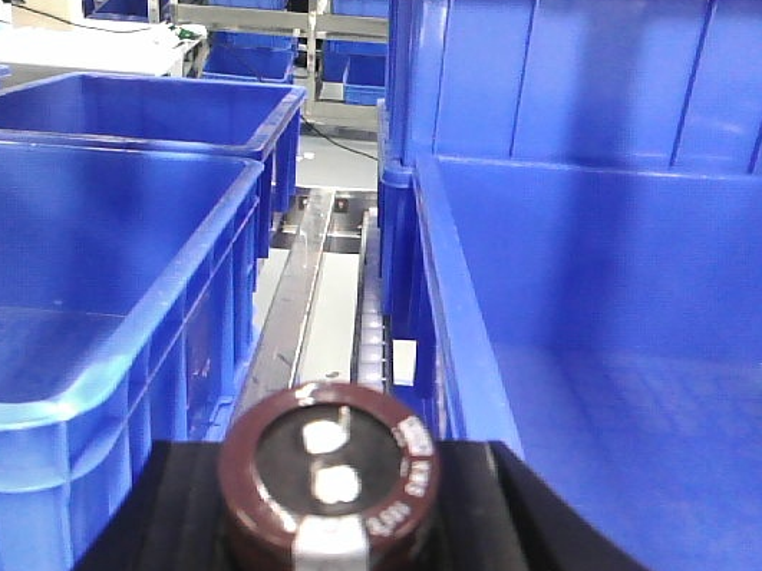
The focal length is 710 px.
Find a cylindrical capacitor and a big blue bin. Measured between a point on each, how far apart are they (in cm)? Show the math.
Cylindrical capacitor: at (329, 466), depth ≈ 9.3 cm
Big blue bin: at (60, 290), depth ≈ 63.9 cm
Offset in the image plane ≈ 23.9 cm
Depth offset = 63.9 - 9.3 = 54.6 cm
Distance = √(offset in the image plane² + depth offset²) = √(23.9² + 54.6²) = 59.6 cm
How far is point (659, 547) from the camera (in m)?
0.421
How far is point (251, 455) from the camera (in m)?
0.094
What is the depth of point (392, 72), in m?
0.649
